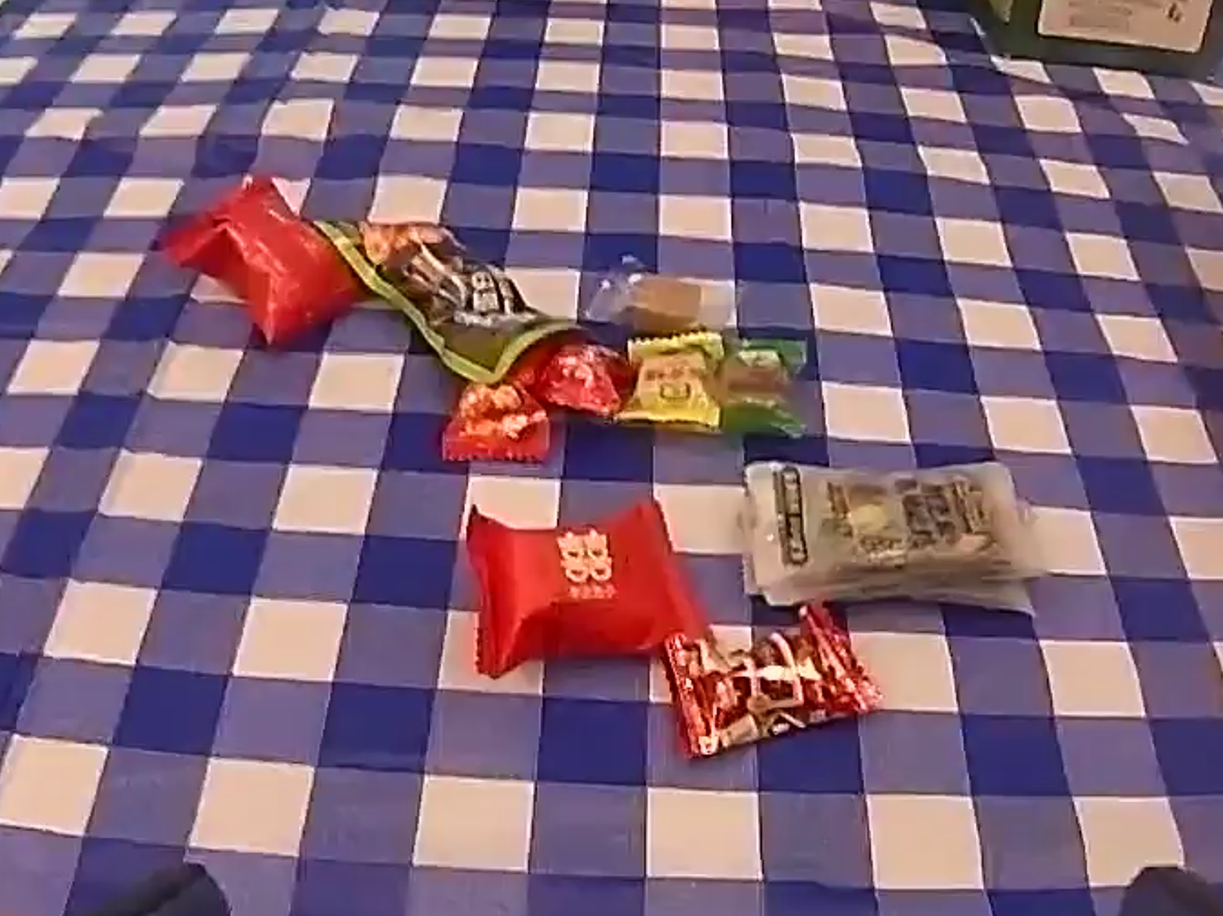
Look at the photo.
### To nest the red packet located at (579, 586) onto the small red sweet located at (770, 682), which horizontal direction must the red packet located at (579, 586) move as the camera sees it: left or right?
Right

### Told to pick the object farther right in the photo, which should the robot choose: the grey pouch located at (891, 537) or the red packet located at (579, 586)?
The grey pouch

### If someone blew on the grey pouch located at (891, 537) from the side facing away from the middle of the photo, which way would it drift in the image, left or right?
Left

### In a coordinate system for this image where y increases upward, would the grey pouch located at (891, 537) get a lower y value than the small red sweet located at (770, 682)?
No

